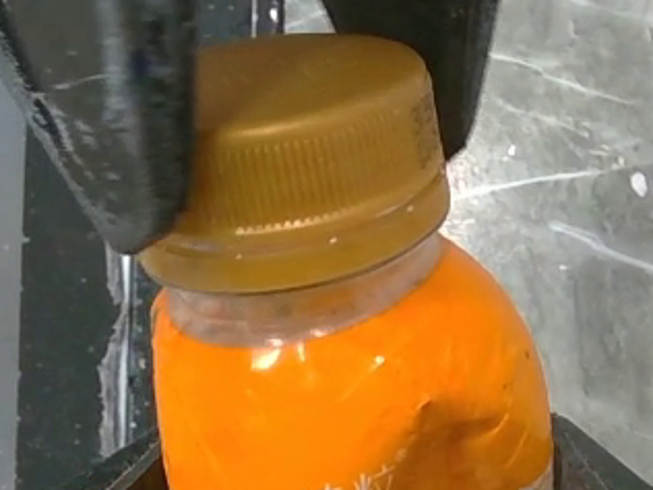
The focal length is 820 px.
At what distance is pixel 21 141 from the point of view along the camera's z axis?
0.37 metres

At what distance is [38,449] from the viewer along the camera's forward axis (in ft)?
1.11

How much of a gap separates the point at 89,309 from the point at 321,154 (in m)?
0.27

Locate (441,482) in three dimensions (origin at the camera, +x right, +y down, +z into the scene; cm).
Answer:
(1.5, 3.1, 10.2)

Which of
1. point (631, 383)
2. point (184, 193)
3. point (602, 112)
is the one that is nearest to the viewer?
point (184, 193)

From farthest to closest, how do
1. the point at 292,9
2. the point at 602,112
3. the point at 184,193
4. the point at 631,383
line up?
the point at 292,9 → the point at 602,112 → the point at 631,383 → the point at 184,193

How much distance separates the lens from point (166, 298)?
0.338 feet

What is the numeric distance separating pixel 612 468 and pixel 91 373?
10.34 inches

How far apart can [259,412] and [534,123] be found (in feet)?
0.73

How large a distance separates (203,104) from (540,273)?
207 millimetres

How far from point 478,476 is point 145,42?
67 mm

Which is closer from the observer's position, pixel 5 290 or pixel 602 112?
pixel 602 112

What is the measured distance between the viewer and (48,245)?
35.4cm

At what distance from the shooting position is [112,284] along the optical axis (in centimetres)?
33.6

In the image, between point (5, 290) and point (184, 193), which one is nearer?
point (184, 193)

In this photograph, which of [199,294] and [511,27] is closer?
[199,294]

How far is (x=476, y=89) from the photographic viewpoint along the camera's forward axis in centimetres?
11.0

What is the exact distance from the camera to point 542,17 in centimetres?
29.6

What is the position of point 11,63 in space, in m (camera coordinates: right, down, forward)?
(-0.031, -0.018, 0.086)

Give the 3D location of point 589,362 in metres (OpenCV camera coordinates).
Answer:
(0.089, 0.040, 0.266)

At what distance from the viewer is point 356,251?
89 millimetres

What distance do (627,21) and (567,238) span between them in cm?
7.9

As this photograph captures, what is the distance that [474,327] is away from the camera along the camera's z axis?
0.332ft
